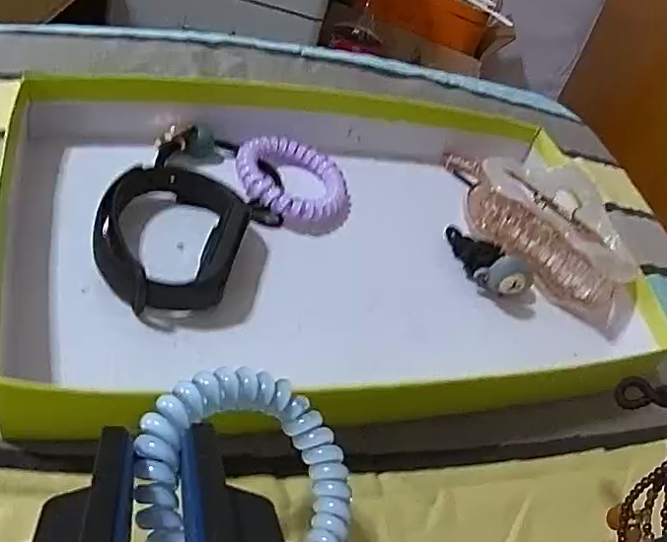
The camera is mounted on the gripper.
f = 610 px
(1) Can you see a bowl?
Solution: no
(2) What depth would a depth sensor at the camera report for the tray at <377, 307>? A rough figure will do.
Solution: 24 centimetres
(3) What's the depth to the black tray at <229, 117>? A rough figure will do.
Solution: not in the image
(4) How far does the camera sit from pixel <551, 153>? A rough figure will do.
Solution: 33 centimetres
(5) Pixel <570, 63> is how far from the camera? A rough figure will do.
Solution: 140 centimetres
